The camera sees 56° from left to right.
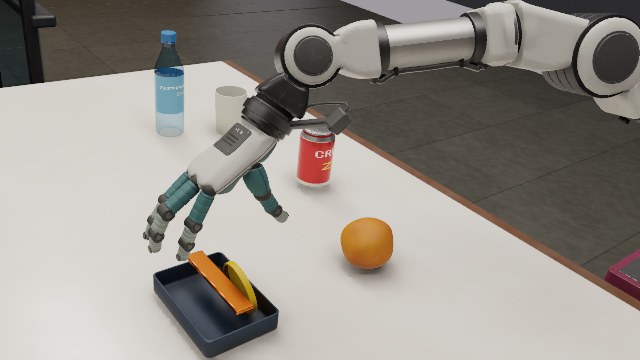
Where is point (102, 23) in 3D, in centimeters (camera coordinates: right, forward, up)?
(-184.1, 506.5, 132.5)

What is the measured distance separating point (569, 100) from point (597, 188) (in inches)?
58.63

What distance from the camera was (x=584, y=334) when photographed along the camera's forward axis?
86.1 cm

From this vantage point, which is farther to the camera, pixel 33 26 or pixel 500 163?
pixel 500 163

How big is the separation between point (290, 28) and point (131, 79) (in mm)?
4168

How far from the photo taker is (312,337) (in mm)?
798

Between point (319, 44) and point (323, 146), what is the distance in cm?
43.6

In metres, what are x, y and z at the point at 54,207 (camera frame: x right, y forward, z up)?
(-0.445, 1.004, -0.046)

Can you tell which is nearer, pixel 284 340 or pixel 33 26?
pixel 284 340

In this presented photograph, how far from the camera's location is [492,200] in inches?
119.52

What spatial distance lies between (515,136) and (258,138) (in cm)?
340.9

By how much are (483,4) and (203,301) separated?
6970mm

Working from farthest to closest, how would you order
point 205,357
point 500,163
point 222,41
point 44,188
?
point 222,41, point 500,163, point 44,188, point 205,357

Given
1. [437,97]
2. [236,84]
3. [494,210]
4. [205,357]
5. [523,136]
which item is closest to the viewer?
[205,357]

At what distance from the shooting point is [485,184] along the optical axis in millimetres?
3184

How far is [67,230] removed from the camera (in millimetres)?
951

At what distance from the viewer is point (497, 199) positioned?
3.051 metres

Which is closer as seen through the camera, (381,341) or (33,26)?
(381,341)

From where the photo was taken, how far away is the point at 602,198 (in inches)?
125.33

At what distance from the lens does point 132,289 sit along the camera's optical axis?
0.844m

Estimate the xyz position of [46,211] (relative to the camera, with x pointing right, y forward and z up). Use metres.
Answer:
(-0.453, 0.991, -0.052)

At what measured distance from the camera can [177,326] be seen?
0.790 metres

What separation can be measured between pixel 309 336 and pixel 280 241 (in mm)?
221
